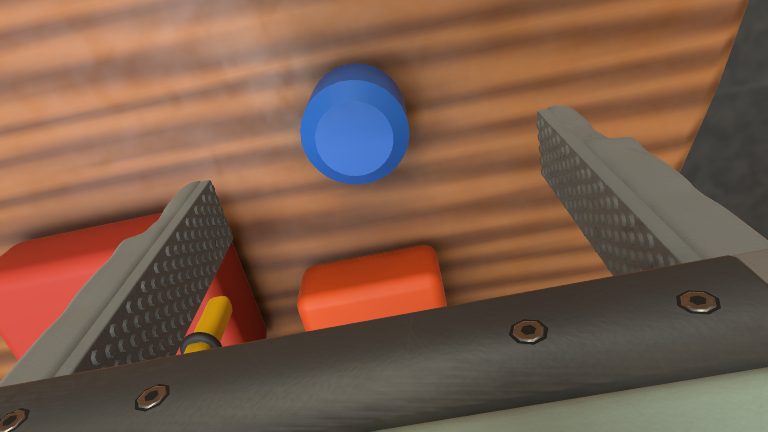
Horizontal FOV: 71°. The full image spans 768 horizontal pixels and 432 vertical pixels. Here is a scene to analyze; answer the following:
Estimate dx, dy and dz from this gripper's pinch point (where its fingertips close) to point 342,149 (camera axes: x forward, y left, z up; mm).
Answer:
(87, 19, 20)

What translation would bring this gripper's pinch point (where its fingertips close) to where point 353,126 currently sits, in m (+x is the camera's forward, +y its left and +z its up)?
(0.081, 0.013, 0.031)

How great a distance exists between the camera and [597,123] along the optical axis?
1.040ft

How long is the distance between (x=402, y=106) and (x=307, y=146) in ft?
0.173

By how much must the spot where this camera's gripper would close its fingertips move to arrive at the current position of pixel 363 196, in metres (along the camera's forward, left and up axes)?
(0.152, 0.010, -0.001)

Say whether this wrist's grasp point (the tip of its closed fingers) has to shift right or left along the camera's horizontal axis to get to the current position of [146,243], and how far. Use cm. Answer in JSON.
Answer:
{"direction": "left", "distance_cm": 6.2}

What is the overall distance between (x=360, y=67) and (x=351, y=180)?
2.44 inches

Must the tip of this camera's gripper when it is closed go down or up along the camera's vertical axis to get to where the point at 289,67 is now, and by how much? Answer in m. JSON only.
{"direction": "up", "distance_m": 0.070}

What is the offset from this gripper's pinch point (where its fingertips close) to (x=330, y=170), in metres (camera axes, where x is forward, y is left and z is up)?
(0.094, 0.025, 0.010)

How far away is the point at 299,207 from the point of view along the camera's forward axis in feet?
1.115

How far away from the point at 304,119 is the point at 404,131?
5.1 cm

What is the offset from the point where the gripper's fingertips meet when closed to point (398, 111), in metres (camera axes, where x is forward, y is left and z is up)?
(0.084, -0.010, 0.039)

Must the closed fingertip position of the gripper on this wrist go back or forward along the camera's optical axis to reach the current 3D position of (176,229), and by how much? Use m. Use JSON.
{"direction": "back", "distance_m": 0.032}

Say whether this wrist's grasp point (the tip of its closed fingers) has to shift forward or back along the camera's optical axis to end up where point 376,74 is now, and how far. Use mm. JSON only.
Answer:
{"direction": "forward", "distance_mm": 101}

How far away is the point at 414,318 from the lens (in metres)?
0.075

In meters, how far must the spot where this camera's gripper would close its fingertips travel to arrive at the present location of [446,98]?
0.141

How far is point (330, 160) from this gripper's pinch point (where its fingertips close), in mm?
94

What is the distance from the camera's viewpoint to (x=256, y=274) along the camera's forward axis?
36.2 cm

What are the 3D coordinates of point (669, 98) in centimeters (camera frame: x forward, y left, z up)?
(31.1, -16.4, 6.8)

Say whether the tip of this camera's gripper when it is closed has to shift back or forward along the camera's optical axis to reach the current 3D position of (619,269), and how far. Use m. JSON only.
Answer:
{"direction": "back", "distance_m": 0.062}
